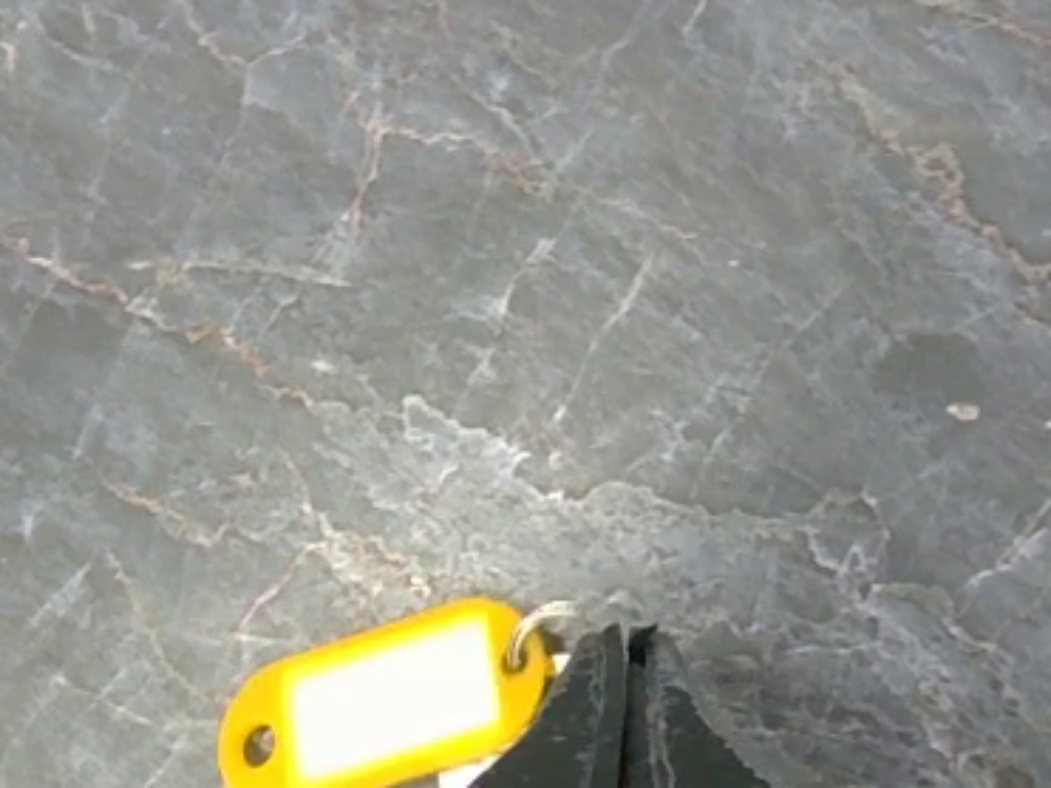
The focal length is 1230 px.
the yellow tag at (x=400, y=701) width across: 2 cm.
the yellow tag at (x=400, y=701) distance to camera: 16 cm.
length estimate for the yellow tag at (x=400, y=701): 5 cm.
